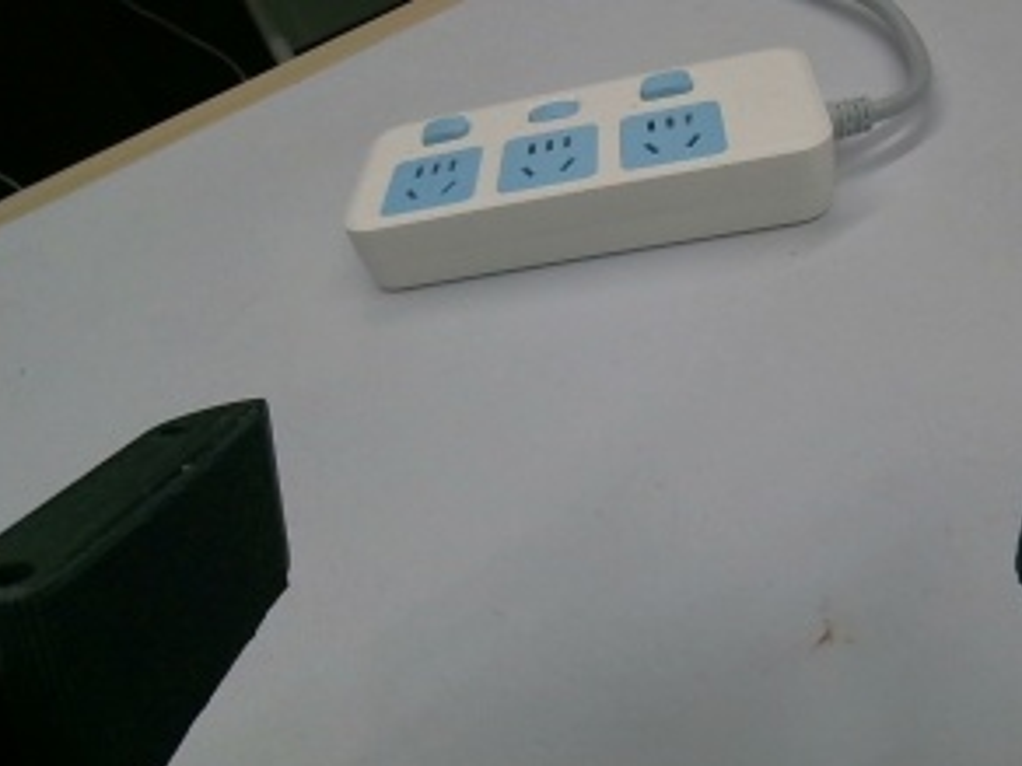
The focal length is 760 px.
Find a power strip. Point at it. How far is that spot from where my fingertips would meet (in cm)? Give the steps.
Where the fingertips would meet: at (660, 470), depth ≈ 11.4 cm
Power strip: at (670, 155), depth ≈ 24.3 cm
Ahead = object depth - fingertip depth = 24.3 - 11.4 = 12.9 cm
Right of the fingertips ≈ 1.4 cm
Down from the fingertips ≈ -9.2 cm
Total distance = √(ahead² + right² + down²) = √(12.9² + 1.4² + (-9.2)²) = 15.9 cm
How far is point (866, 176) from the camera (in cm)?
26.2
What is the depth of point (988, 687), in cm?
15.1
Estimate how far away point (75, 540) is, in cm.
6.2
